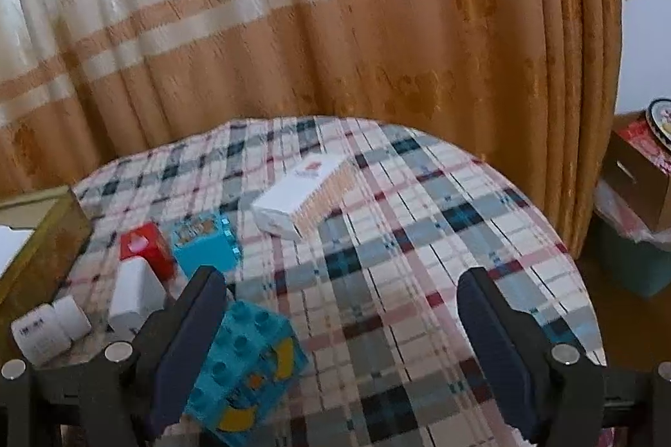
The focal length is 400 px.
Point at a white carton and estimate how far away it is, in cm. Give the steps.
Pixel: (315, 184)
Opposite edges: (264, 231), (348, 159)
Size in pixels = √((348 - 264)² + (231 - 159)²) = 111 px
Actual size ≈ 8.4 cm
Depth = focal length · actual size / size in pixels = 400 · 8.4 / 111 = 30.3 cm
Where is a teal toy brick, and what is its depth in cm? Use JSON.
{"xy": [255, 359], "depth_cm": 15.1}
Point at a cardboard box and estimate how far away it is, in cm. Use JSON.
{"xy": [662, 199], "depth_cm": 57.2}
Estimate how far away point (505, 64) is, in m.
0.623
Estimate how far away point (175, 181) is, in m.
0.398
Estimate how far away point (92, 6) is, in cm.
43.4
